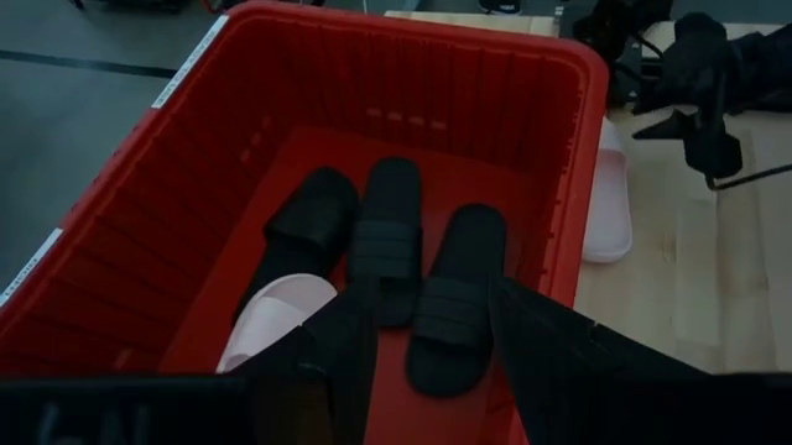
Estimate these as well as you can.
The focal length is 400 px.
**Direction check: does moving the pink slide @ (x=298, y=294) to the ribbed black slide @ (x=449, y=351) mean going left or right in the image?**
right

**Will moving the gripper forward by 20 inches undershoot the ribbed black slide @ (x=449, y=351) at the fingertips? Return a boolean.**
False

